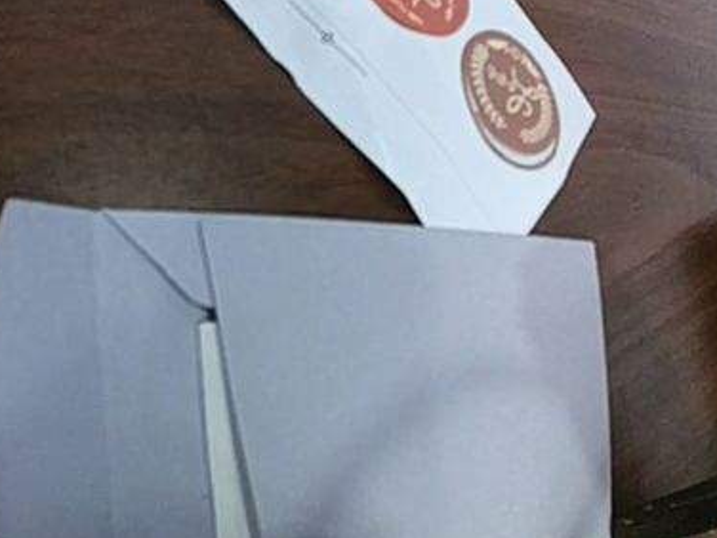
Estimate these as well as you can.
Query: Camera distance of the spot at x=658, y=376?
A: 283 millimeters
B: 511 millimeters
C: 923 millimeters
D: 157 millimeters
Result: D
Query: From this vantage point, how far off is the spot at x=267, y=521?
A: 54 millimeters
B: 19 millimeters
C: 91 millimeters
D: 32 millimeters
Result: C
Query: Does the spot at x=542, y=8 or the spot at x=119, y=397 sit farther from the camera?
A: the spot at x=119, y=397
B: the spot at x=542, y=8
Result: B
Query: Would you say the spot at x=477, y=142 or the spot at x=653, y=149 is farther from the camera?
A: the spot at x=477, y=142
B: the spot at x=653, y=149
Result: B
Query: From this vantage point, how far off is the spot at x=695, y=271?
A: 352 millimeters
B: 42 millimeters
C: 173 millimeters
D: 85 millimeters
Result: C
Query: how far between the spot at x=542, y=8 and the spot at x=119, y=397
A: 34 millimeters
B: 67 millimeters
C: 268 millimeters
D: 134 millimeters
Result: D
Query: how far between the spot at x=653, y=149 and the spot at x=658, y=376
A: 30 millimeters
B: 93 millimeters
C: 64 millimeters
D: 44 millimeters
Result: C
